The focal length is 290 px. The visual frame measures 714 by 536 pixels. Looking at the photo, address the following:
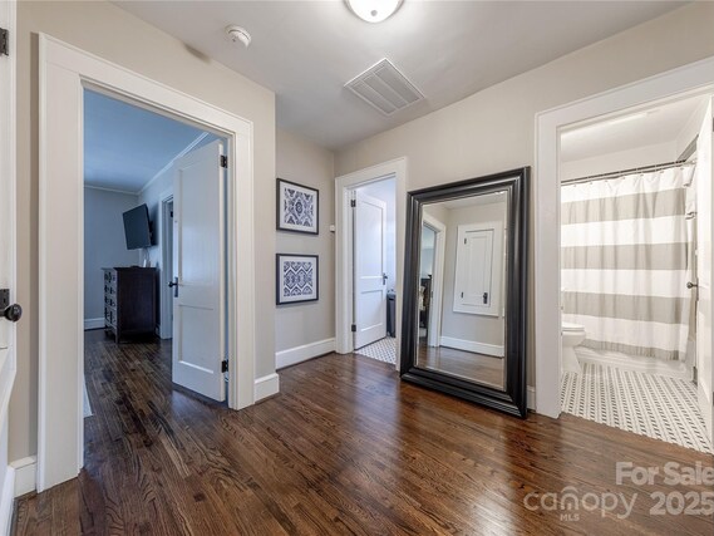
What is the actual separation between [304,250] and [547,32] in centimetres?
257

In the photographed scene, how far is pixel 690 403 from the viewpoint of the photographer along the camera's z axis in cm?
233

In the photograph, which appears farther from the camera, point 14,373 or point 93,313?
point 93,313

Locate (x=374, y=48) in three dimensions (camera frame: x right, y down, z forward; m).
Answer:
(0.11, -1.44, 1.93)

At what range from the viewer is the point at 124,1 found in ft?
5.06

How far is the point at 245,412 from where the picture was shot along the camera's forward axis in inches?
82.2

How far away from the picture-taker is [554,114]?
214cm

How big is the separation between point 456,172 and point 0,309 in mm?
2865

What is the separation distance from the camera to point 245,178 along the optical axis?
2.19 m

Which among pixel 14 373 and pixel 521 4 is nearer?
pixel 14 373

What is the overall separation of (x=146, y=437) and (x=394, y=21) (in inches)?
114

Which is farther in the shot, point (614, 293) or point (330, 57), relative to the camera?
point (614, 293)

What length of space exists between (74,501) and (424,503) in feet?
5.15

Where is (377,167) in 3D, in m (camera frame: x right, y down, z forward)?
(0.20, -1.08, 3.17)

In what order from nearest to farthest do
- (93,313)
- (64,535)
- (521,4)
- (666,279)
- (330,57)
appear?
(64,535)
(521,4)
(330,57)
(666,279)
(93,313)

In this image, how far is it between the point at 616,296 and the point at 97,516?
14.6 feet

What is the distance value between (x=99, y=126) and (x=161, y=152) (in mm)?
741

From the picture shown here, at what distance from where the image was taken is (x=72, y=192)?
1409 mm

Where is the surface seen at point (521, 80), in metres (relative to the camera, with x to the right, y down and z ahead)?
(1.22, -1.41, 2.27)

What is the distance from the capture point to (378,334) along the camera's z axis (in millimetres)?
4121

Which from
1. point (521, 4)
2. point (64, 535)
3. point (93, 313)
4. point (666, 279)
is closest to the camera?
point (64, 535)

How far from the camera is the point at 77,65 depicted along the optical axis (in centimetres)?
142

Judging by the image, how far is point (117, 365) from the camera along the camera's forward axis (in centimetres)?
302
